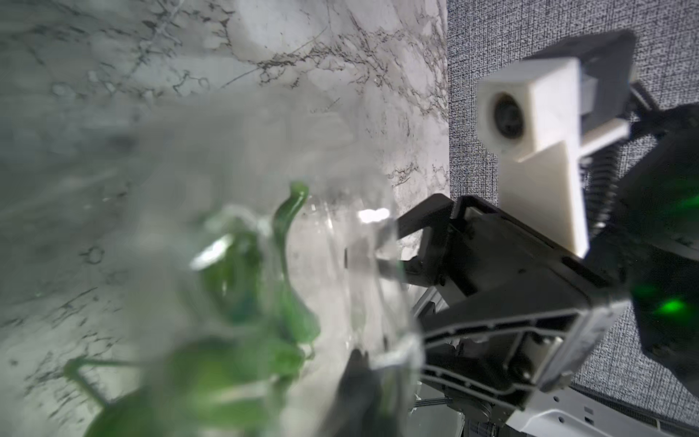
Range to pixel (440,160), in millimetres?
455
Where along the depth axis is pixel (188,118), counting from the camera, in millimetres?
134
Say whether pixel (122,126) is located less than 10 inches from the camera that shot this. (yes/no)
yes
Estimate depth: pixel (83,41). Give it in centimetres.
10.2
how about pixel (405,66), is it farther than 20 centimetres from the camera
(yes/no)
yes
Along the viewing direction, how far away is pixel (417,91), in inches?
14.2
